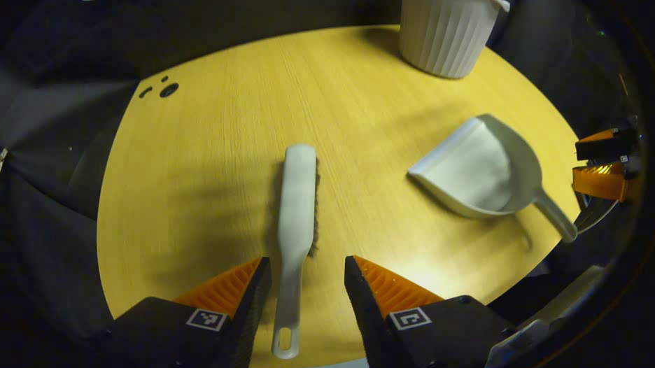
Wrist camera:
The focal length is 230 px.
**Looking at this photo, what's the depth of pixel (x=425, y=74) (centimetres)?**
40.2 centimetres

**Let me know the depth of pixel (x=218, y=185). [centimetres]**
29.1 centimetres

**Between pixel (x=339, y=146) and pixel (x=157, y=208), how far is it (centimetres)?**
30.0 centimetres

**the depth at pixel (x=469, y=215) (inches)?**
10.5 inches

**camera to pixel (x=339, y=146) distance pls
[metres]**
0.324 metres

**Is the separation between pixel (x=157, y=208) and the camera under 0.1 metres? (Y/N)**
N

